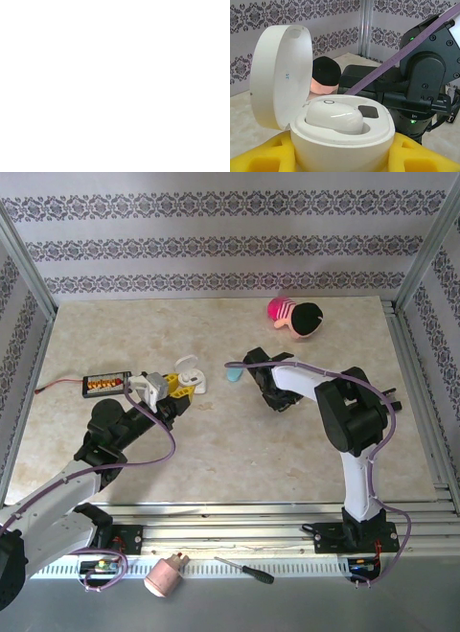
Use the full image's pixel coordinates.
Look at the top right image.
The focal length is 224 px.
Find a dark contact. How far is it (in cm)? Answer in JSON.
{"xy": [367, 111], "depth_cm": 9.3}
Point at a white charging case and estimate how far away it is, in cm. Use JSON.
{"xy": [343, 153], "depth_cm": 6.7}
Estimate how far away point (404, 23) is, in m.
0.81
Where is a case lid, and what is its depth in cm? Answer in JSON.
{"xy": [278, 73], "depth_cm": 7.2}
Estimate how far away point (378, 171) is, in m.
0.07
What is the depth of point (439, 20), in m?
0.22
